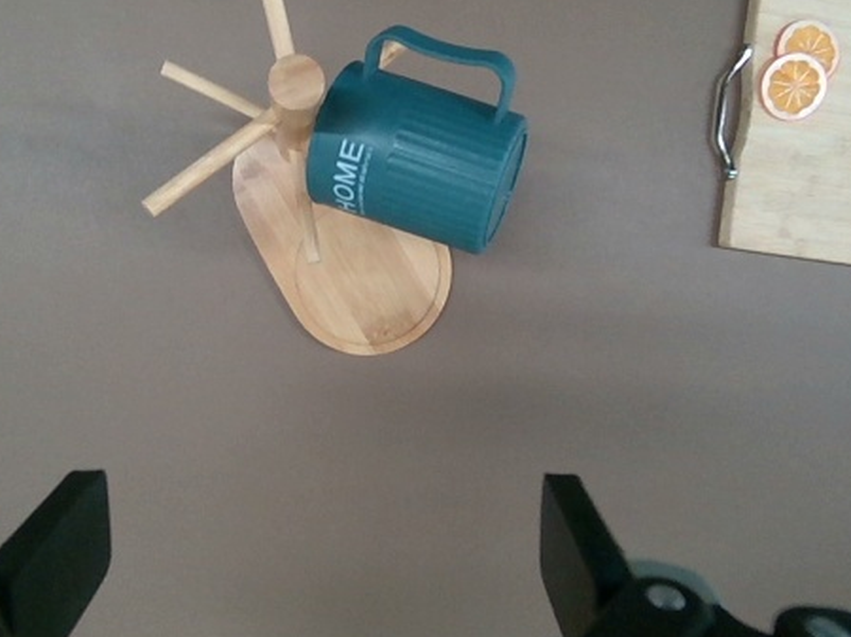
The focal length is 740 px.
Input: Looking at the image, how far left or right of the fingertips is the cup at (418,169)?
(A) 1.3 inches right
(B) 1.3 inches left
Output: (A) 1.3 inches right
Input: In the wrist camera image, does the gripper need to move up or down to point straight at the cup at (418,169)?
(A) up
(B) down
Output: (A) up
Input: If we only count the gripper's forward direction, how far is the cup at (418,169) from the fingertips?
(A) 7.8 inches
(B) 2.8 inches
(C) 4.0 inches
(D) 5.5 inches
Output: (A) 7.8 inches
